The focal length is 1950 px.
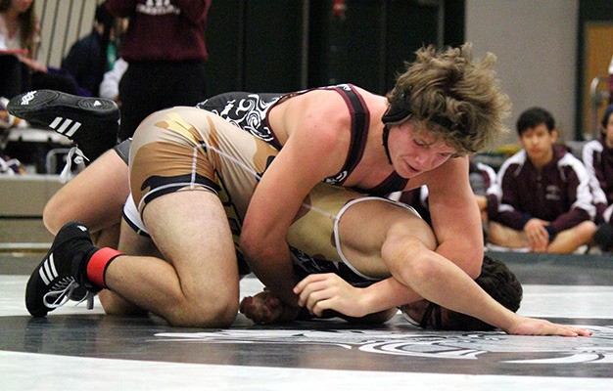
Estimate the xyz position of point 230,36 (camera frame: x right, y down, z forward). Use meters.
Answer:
(-0.56, -1.18, 14.50)

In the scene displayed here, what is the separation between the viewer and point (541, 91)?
745 inches

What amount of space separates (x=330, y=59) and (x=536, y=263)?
6393 millimetres

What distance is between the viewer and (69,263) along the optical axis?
4.26 m

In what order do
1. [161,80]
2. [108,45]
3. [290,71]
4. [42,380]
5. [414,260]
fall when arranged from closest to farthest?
[42,380]
[414,260]
[161,80]
[108,45]
[290,71]

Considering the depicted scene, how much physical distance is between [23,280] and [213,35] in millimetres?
8346

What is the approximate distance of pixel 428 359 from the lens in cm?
323

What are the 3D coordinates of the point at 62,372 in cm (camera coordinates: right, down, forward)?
(-36, 26, 284)

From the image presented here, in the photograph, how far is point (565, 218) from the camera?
997 centimetres

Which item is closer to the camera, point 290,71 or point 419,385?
point 419,385

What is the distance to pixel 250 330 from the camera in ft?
13.3

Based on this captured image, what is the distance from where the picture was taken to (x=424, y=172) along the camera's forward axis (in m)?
4.14

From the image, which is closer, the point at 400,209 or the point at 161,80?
the point at 400,209

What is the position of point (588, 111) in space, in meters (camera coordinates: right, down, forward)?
(2.75, -0.82, 19.06)

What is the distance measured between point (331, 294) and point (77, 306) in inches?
47.8

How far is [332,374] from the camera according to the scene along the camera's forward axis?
9.38 feet

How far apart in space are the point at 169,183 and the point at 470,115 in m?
0.78

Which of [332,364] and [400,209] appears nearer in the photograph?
[332,364]

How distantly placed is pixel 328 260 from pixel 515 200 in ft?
20.1

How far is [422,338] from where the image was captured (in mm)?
3841

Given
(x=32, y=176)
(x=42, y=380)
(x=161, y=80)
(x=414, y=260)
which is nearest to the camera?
(x=42, y=380)

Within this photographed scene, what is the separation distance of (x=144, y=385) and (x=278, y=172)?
140 cm

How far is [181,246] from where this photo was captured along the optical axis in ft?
13.6
